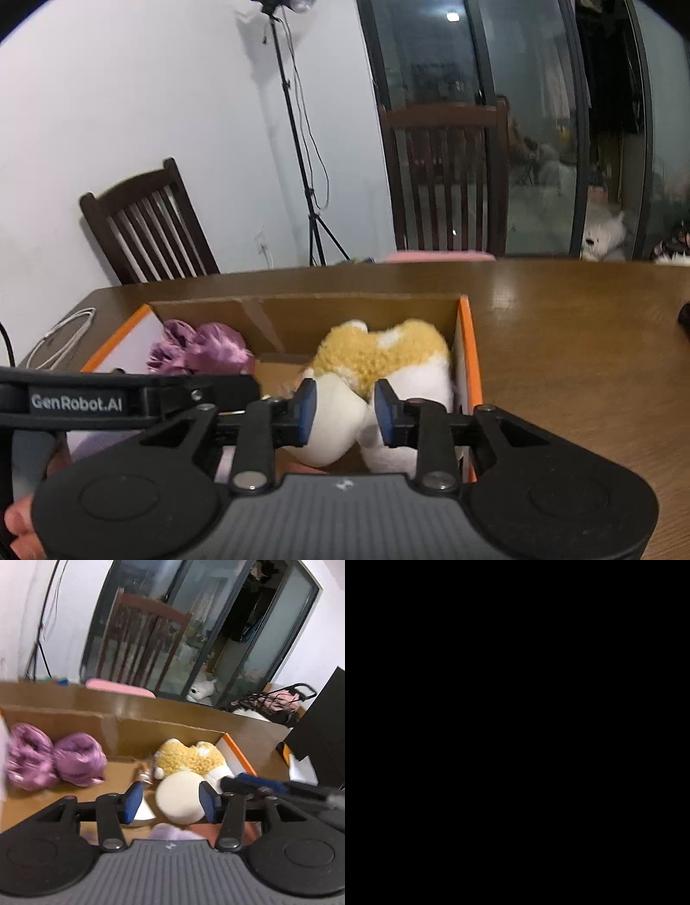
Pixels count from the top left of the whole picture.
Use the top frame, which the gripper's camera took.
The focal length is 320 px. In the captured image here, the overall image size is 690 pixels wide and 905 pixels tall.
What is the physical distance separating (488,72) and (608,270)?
4.866 feet

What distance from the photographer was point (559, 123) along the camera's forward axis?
1.26 meters

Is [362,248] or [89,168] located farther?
[362,248]

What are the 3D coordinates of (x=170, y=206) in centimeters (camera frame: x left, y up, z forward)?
(54.5, 32.8, 85.0)

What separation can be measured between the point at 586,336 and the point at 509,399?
122mm

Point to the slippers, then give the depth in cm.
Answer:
[203, 348], 25.2 cm

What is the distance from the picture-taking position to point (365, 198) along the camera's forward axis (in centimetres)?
167.0

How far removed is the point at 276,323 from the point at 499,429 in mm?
237

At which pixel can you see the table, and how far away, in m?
(560, 344), 0.251 m

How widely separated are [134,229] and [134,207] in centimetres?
6.3

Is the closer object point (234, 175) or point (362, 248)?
point (234, 175)

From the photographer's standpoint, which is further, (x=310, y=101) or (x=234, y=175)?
(x=310, y=101)

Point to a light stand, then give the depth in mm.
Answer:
(297, 142), 1367 mm

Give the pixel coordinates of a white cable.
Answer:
(61, 335)

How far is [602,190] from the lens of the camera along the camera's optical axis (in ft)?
6.95

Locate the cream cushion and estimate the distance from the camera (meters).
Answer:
(332, 426), 0.180 meters

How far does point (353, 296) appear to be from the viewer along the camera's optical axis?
25.5 centimetres

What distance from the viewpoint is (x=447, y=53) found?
1.20 metres

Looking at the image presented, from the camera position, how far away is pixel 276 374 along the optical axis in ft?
0.95

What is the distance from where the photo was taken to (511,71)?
46.02 inches

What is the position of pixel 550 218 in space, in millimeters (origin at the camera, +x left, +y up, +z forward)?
(-1248, 564, 1616)

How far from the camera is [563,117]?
1.22 metres
